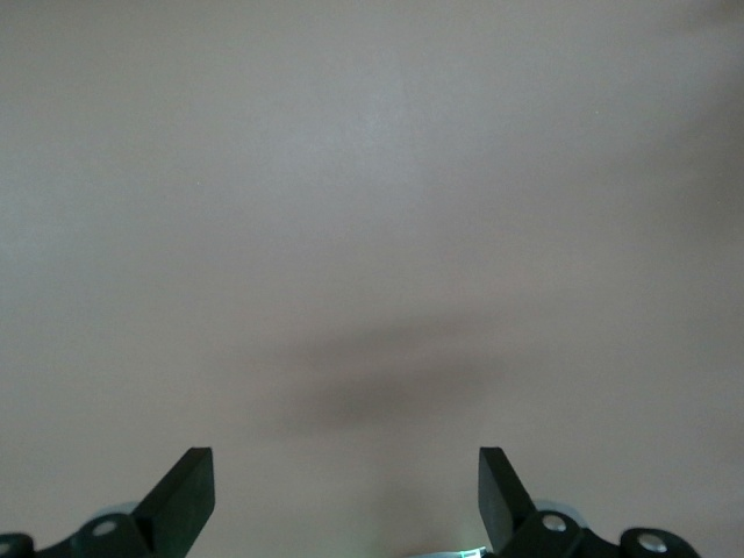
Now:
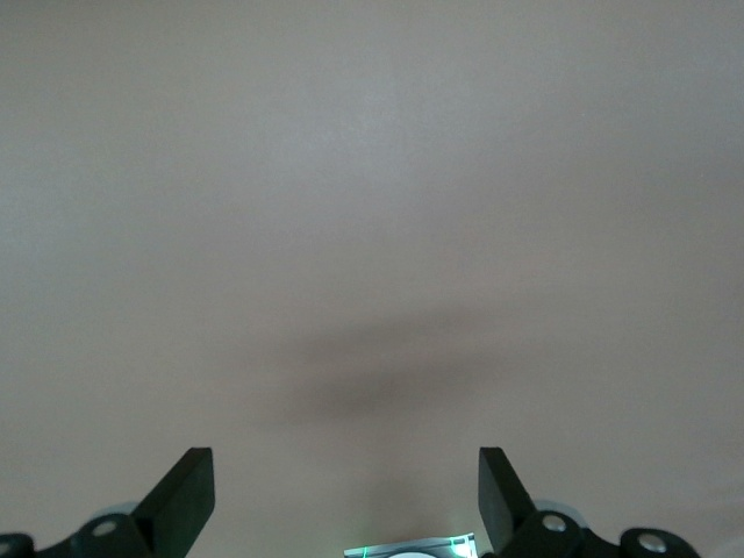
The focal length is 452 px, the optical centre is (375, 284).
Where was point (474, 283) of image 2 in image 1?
[485, 286]
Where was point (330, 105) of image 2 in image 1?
[336, 104]
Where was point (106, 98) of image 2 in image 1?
[106, 98]
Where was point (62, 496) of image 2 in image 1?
[60, 507]
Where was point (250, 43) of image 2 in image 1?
[254, 41]
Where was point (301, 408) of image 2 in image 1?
[306, 416]
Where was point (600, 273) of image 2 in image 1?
[614, 276]
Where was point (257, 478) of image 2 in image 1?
[260, 488]
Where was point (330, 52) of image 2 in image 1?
[336, 50]
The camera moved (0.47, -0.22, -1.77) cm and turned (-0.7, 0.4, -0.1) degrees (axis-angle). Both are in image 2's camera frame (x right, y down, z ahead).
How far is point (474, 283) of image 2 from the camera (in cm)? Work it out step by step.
Match in image 1: (485, 286)
Lens distortion: small
Corrected for the turn = (485, 286) rotated by (0.7, -0.4, 0.1) degrees = (482, 281)
Shift in x = 482 - 474 = 8 px, too small to triangulate
Estimated depth: about 59.2 cm
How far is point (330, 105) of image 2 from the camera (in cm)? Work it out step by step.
Match in image 1: (336, 104)
Lens distortion: small
Corrected for the turn = (336, 104) rotated by (0.7, -0.4, 0.1) degrees = (333, 97)
Shift in y = 97 - 105 = -8 px, too small to triangulate
Estimated depth: about 55.9 cm
